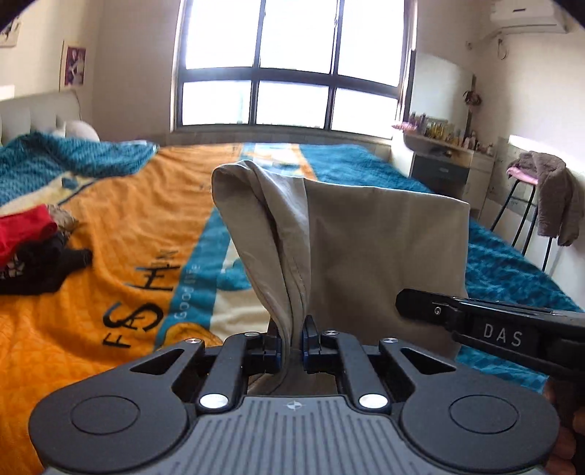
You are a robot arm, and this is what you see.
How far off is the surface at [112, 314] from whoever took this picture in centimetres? 30.6
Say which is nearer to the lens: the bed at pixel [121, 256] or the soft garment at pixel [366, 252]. soft garment
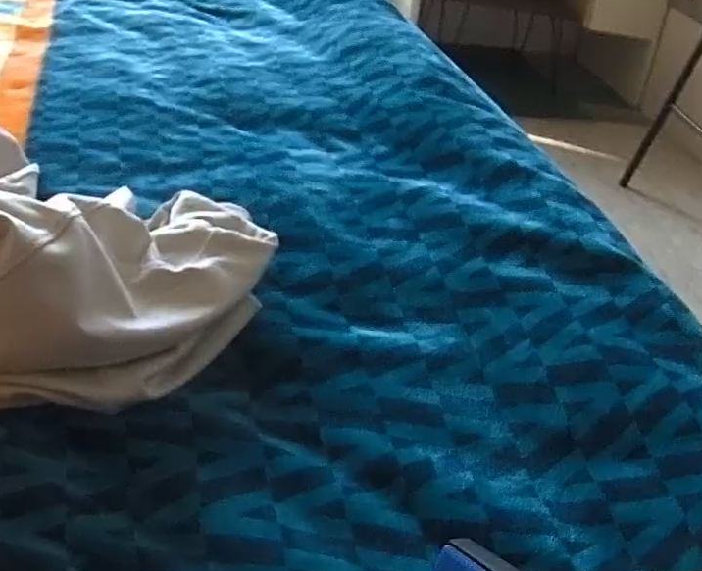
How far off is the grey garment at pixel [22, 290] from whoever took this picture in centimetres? 31.1
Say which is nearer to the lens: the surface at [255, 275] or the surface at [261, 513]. surface at [261, 513]
